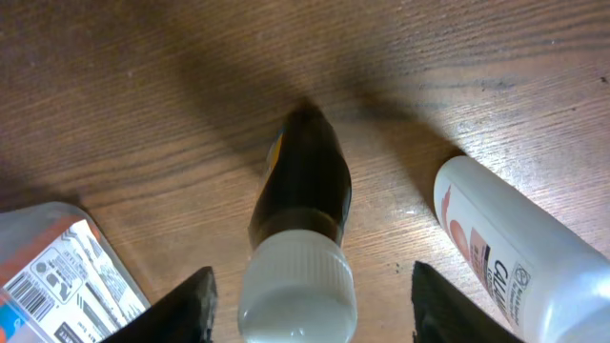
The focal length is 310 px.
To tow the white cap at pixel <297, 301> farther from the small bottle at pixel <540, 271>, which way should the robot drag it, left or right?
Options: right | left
left
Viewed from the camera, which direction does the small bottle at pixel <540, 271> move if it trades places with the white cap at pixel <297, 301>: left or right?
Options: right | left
left
